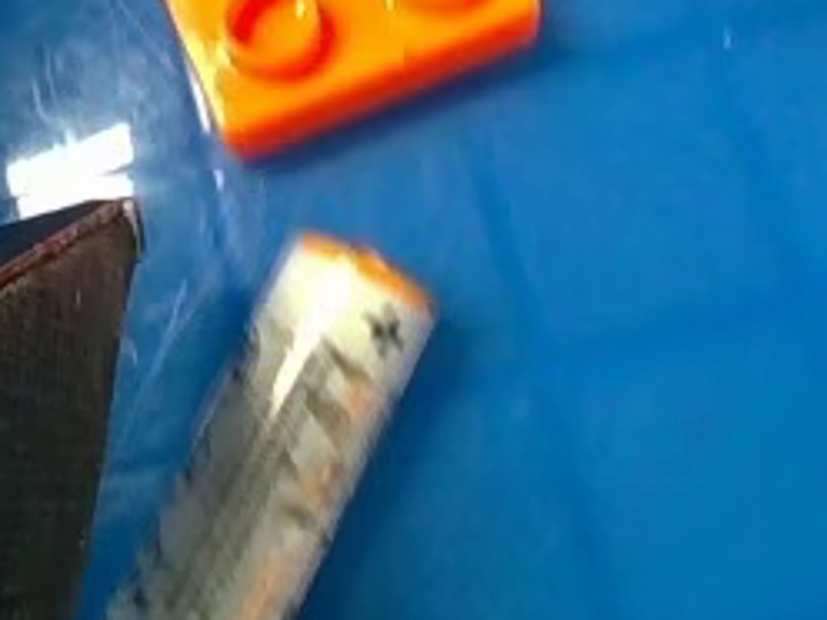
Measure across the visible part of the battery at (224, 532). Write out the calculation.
True size: about 1.3 cm
Edge pixels: (163, 503), (311, 574)
Size in pixels = sqrt((311 - 163)^2 + (574 - 503)^2) = 164 px
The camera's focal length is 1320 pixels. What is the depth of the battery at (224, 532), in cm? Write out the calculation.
Depth = focal length * true size / size in pixels = 1320 * 1.3 / 164 = 10.5 cm
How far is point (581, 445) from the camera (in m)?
0.110
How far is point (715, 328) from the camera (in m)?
0.113
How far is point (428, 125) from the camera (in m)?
0.118
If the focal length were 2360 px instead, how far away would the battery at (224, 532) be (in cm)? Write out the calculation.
Depth = focal length * true size / size in pixels = 2360 * 1.3 / 164 = 18.7 cm
